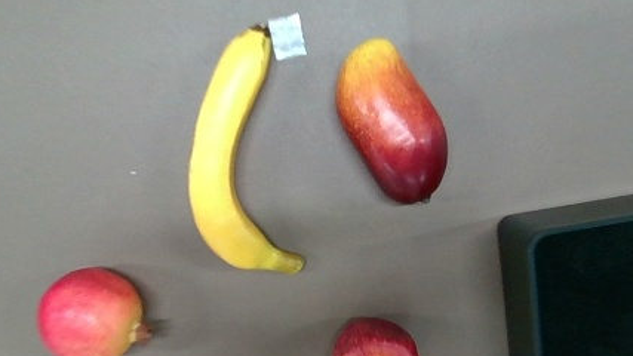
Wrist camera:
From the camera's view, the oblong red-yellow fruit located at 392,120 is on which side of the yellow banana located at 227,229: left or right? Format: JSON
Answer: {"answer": "right"}
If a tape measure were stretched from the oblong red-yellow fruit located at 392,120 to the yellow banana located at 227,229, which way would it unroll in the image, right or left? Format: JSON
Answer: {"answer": "left"}
